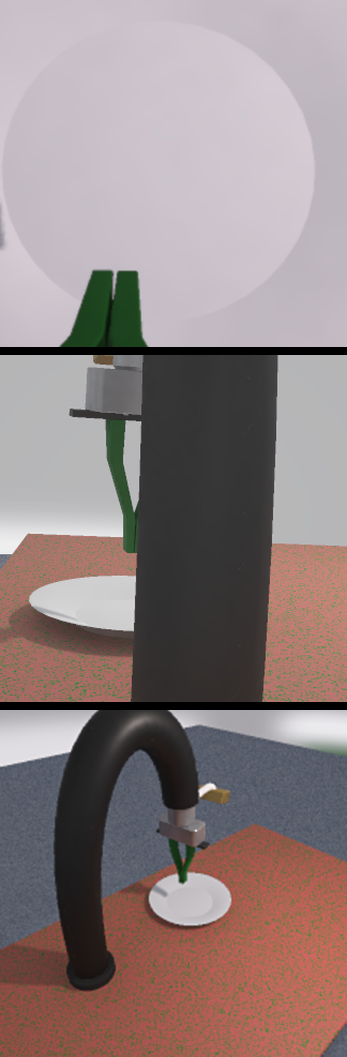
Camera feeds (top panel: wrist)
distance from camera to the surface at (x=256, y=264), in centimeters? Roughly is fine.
25 centimeters
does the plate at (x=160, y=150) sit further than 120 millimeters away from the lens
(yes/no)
yes
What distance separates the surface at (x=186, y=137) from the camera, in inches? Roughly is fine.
9 inches
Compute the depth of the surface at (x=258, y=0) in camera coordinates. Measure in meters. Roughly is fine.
0.22 meters
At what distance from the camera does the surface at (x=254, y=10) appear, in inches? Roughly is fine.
9 inches
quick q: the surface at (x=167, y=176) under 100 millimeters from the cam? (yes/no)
no
